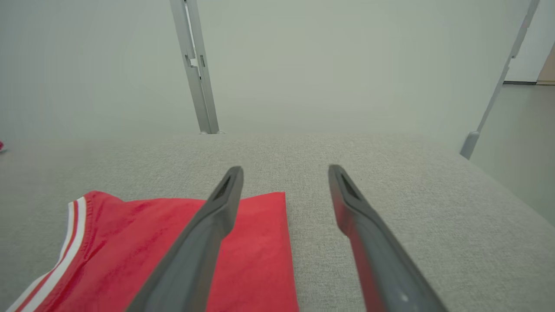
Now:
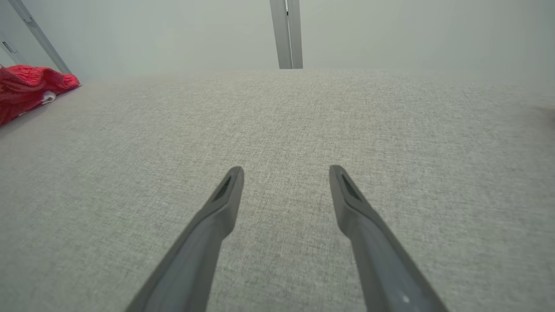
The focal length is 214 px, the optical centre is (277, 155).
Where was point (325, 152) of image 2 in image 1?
[206, 182]
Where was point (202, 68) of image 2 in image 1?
[130, 129]
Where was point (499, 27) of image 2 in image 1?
[335, 103]
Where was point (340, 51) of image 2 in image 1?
[244, 117]
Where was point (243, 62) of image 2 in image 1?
[169, 124]
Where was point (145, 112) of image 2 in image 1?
[90, 168]
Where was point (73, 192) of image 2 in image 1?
[44, 221]
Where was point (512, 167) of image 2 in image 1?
[285, 180]
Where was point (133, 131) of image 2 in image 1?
[83, 182]
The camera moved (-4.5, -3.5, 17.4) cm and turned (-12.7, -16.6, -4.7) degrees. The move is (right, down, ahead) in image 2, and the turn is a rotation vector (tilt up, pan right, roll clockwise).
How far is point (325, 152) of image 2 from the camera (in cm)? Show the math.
Same point in image 1: (206, 182)
Lens distortion: small
Corrected for the turn = (206, 182) rotated by (12.7, 16.6, 4.7) degrees = (271, 131)
Disparity in x = 271 − 325 = -54 px
Pixels from centre = 271 − 277 = -6 px
Depth = (focal length × move right − pixels from centre × move ahead) ÷ disparity = (214 × (-4.5) − (-6) × 17.4) ÷ (-54) = (-963 − (-104.4)) ÷ (-54) = -858.6 ÷ (-54) = 15.9 cm
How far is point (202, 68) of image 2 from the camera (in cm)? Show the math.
Same point in image 1: (130, 129)
Lens distortion: small
Corrected for the turn = (130, 129) rotated by (12.7, 16.6, 4.7) degrees = (207, 77)
Disparity in y = 77 − 68 = 9 px, too small to triangulate
Estimated depth ≈ 71.4 cm
